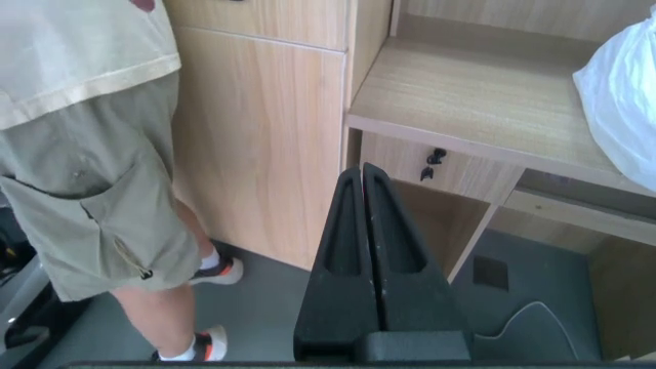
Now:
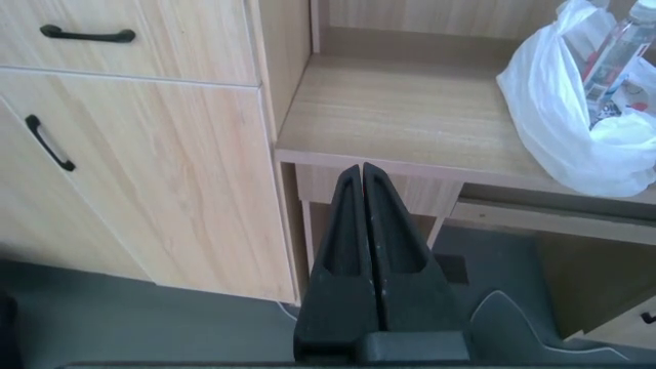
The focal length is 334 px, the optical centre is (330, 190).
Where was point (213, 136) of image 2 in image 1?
[294, 96]
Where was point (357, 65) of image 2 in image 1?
[430, 50]
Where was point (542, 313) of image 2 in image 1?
[586, 332]
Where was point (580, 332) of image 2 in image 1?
[627, 357]
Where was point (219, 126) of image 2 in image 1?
[301, 86]
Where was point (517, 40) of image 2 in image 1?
[600, 42]
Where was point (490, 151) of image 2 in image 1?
[557, 141]
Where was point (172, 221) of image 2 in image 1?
[239, 177]
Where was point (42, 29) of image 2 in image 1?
out of view
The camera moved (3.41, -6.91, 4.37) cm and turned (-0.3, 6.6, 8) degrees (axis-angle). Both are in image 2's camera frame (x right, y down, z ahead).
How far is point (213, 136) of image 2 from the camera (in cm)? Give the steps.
In image 1: (294, 96)
Lens distortion: small
Without the rotation = (294, 96) rotated by (0.3, -6.6, -8) degrees = (241, 101)
Shift in y = 101 - 136 = -35 px
Pixels from centre = 101 - 190 = -89 px
Depth = (focal length · move down - pixels from centre · move ahead) / shift = (334 · (-6.91) - (-89) · 4.37) / (-35) = (-2307.94 - (-388.93)) / (-35) = -1919.01 / (-35) = 54.8 cm
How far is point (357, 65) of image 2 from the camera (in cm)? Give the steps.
In image 1: (430, 50)
Lens distortion: small
Without the rotation = (430, 50) rotated by (0.3, -6.6, -8) degrees = (370, 42)
Shift in y = 42 - 65 = -23 px
Pixels from centre = 42 - 190 = -148 px
Depth = (focal length · move down - pixels from centre · move ahead) / shift = (334 · (-6.91) - (-148) · 4.37) / (-23) = (-2307.94 - (-646.76)) / (-23) = -1661.18 / (-23) = 72.2 cm
